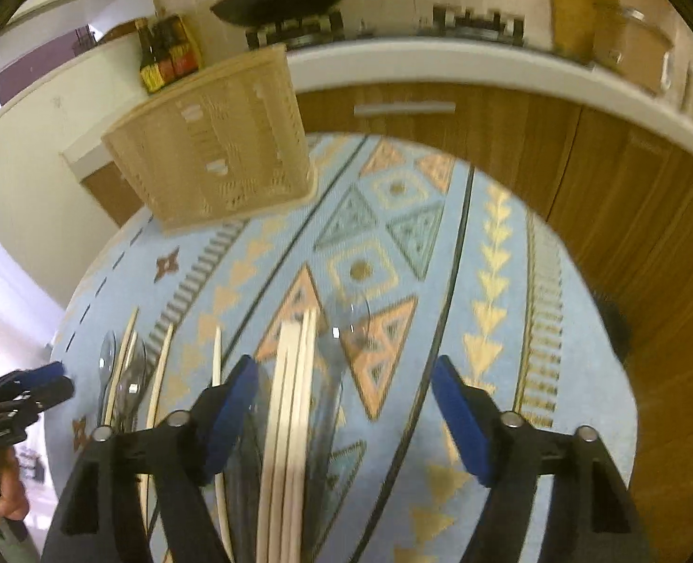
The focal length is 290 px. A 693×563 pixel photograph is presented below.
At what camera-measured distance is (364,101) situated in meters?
0.351

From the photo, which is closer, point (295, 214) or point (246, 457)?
point (246, 457)

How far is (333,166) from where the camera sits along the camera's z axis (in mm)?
306

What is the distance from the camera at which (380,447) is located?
145 millimetres

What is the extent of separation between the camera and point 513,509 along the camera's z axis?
0.127 feet

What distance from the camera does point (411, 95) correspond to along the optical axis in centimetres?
33.5

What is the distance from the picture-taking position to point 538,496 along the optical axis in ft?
0.349

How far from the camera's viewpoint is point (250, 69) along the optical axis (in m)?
0.157

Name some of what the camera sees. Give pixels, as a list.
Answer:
- clear spoon [343,323]

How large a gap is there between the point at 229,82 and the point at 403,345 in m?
0.224

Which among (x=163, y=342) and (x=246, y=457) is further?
(x=163, y=342)

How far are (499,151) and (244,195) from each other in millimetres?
397

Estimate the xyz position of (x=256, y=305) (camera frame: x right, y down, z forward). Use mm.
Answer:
(-69, 18, 214)

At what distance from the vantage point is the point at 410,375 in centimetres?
16.7

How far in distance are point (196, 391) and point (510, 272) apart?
25.2 centimetres

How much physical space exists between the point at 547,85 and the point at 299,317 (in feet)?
1.478

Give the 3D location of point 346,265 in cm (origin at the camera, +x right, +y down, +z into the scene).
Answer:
(0.0, -1.3, 22.3)

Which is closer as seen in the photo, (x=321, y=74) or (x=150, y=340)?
(x=150, y=340)
